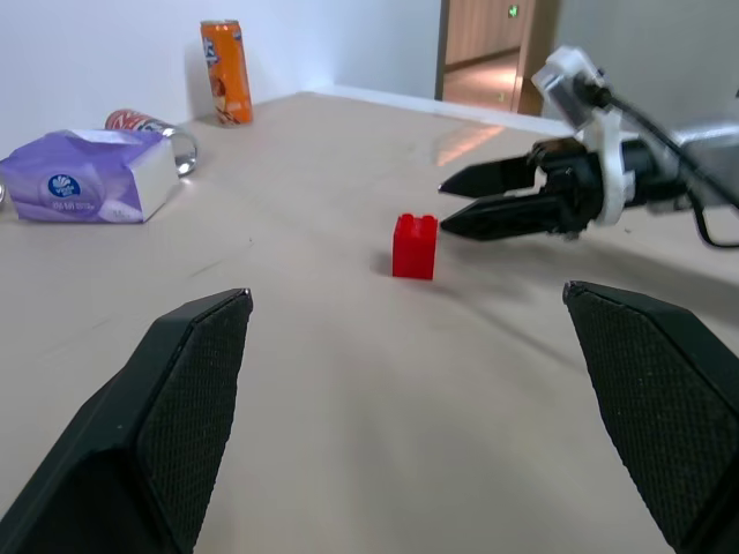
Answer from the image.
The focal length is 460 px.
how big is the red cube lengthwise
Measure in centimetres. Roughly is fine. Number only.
5
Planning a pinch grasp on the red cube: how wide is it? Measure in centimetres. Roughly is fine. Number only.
3
